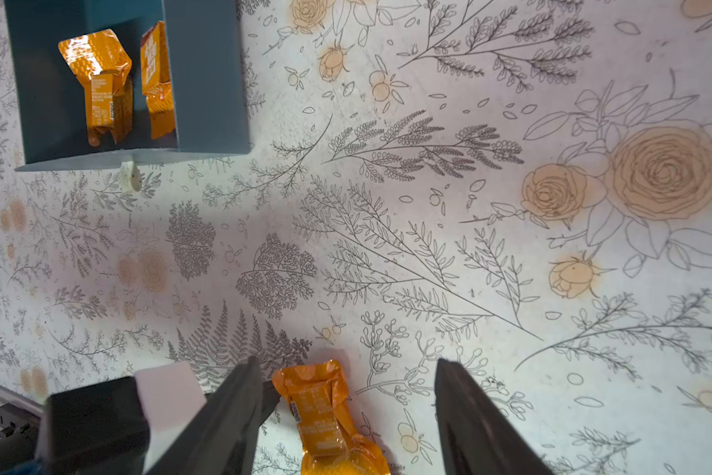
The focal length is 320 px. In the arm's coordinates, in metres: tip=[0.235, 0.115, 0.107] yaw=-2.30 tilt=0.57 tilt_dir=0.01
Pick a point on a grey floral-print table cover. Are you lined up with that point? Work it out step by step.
Grey floral-print table cover: at (512, 193)
Where the gripper would land: (414, 285)
Offset right in the picture ≈ 0.050 m
Offset up in the picture ≈ 0.053 m
Picture right, in the arm's axes = (cos(yaw), sin(yaw)) = (cos(-2.30), sin(-2.30)) = (-0.666, -0.746)
Picture up, in the arm's axes = (-sin(yaw), cos(yaw)) = (0.746, -0.666)
Move = offset right × picture right + offset up × picture up = 0.050 × (-0.666, -0.746) + 0.053 × (0.746, -0.666) = (0.006, -0.073) m
Goal = tip + move = (0.235, 0.115) + (0.006, -0.073) = (0.241, 0.042) m
Length of the move = √(0.006² + (-0.073)²) = 0.073 m
Lined up (within 0.02 m)? 0.073 ≥ 0.02, so no
